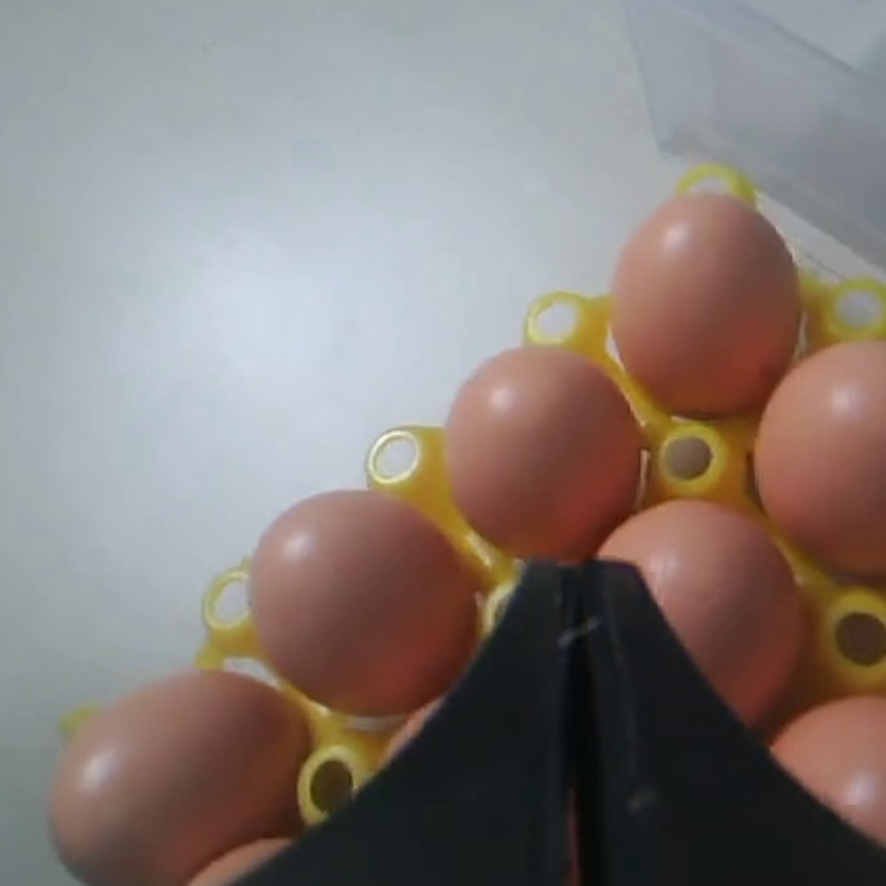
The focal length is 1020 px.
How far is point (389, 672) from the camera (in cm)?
20.3
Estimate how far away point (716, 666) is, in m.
0.178
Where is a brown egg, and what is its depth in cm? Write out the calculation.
Position in the image: (181, 774)
Edge pixels: (131, 693), (218, 856)
Size in pixels = √((218 - 131)² + (856 - 693)²) = 185 px
Physical size ≈ 3.6 cm
Distance from the camera = focal length · physical size / size in pixels = 1020 · 3.6 / 185 = 19.8 cm
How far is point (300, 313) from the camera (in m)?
0.313
